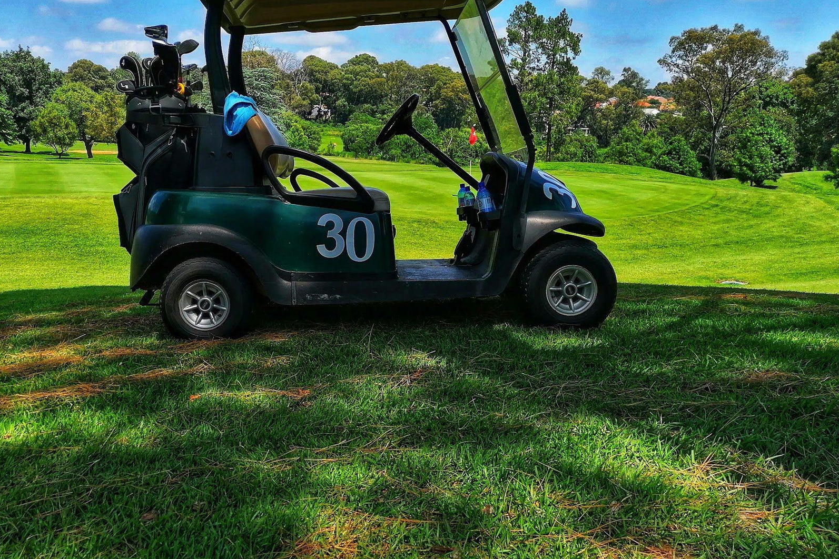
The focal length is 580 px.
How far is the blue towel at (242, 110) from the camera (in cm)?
355.5
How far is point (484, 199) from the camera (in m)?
3.887
